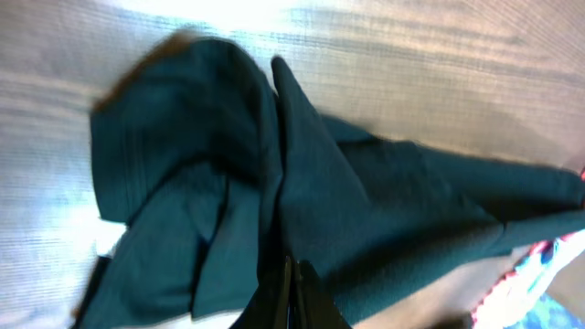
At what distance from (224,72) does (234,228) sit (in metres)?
0.12

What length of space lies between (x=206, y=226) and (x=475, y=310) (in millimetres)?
711

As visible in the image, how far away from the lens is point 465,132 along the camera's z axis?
32.7 centimetres

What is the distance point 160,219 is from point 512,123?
40.4 cm

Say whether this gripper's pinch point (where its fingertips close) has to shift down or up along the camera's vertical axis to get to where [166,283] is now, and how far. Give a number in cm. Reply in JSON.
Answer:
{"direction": "down", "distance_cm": 5.8}

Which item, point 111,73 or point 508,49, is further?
point 508,49

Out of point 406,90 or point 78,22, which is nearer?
point 78,22

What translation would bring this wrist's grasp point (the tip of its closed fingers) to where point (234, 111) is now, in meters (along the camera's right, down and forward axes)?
(-0.037, -0.068, 0.098)

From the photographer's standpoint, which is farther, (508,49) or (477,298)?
(477,298)

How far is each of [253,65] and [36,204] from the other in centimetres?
15.1

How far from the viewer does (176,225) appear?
212mm

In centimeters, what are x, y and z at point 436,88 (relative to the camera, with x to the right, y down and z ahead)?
(13.2, -7.1, 27.3)

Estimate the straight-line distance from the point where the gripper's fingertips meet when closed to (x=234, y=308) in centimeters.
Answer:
19.9

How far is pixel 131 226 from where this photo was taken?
198 mm

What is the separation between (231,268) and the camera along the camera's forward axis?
0.803 ft

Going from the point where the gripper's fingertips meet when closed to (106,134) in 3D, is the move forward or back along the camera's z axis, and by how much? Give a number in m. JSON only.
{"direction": "forward", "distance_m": 0.074}

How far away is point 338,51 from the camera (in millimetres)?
212

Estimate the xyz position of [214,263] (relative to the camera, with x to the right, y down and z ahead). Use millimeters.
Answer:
(-63, 78, 236)

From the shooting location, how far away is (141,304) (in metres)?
0.22

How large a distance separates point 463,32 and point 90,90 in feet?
0.94

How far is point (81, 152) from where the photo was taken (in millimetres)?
169

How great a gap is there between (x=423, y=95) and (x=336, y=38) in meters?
0.11

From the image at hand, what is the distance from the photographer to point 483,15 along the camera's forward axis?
0.26m

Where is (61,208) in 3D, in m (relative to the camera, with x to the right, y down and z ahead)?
(-0.140, 0.026, 0.178)

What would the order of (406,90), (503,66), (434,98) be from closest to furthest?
1. (406,90)
2. (434,98)
3. (503,66)

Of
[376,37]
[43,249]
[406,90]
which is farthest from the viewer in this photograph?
[406,90]

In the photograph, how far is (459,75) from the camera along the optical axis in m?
0.28
